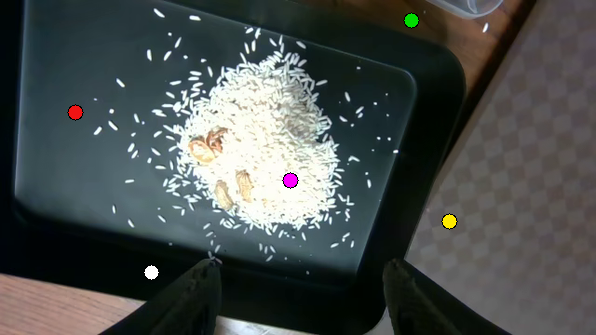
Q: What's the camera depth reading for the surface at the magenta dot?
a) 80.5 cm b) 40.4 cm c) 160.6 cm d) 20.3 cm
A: d
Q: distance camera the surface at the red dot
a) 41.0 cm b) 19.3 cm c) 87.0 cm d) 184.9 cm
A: b
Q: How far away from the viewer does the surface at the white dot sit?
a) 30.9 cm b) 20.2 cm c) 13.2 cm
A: b
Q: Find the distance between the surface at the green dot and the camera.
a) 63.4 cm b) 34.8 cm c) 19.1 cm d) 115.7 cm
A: c
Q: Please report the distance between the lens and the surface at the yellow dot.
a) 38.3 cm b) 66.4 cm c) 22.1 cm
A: c
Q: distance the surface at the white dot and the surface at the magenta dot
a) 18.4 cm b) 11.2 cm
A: b
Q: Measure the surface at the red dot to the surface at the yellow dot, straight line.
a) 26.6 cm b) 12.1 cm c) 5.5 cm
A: a
